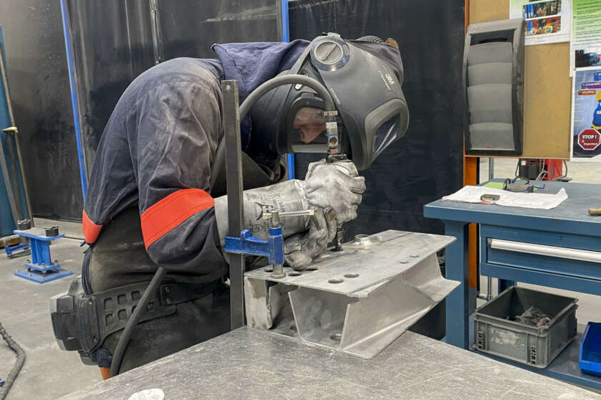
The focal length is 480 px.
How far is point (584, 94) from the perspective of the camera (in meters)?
1.97

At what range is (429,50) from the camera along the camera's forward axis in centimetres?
273

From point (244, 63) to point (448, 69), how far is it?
180cm

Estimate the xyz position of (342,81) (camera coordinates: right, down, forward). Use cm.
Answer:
(10, -28, 115)

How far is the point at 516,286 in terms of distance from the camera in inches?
88.8

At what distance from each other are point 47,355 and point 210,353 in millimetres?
2083

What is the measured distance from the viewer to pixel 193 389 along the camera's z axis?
27.9 inches

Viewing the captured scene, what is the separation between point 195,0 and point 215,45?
236 centimetres

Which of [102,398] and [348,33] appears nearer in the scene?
[102,398]

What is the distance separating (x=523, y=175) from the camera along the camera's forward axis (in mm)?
2265

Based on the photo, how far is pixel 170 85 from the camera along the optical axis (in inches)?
40.8

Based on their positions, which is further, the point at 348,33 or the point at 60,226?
the point at 60,226

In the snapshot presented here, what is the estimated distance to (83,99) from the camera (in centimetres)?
406

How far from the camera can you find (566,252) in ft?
5.09

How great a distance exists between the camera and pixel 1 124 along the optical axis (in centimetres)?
430

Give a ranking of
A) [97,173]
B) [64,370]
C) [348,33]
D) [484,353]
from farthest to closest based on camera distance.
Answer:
[348,33] > [64,370] > [484,353] > [97,173]

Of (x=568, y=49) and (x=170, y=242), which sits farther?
(x=568, y=49)

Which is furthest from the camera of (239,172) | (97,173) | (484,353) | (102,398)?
(484,353)

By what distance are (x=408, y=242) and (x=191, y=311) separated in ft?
1.96

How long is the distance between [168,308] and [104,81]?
321 centimetres

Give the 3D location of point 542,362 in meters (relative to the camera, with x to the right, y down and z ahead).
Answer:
(0.91, 0.61, 1.79)

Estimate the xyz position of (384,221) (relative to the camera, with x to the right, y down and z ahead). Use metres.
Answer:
(0.54, 0.14, 3.09)

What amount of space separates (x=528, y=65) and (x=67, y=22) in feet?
11.6
